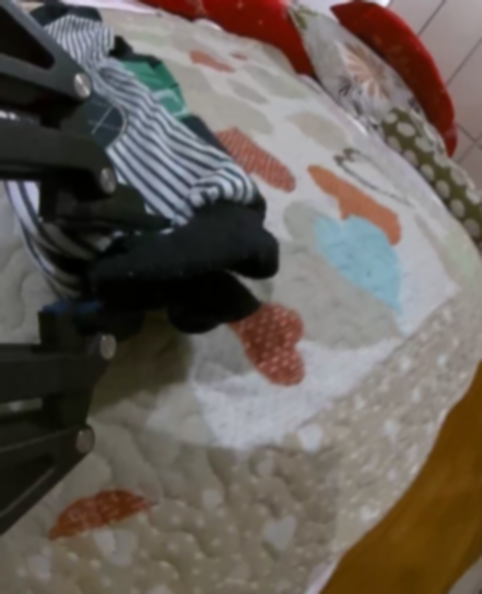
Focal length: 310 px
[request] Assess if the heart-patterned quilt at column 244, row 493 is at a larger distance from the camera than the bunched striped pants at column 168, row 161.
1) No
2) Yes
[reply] 1
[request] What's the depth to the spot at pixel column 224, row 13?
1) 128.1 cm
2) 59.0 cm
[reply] 2
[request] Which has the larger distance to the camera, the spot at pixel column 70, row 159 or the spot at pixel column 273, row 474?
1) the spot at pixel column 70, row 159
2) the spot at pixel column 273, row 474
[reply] 2
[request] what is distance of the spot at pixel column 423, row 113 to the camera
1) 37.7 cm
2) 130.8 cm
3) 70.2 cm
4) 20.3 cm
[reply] 3
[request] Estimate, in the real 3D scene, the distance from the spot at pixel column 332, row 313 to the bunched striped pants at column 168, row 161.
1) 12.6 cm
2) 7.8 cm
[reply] 1
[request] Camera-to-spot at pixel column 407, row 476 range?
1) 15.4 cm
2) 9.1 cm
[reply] 1
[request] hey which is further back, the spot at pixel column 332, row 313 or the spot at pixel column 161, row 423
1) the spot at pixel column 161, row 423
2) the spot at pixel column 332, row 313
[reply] 2
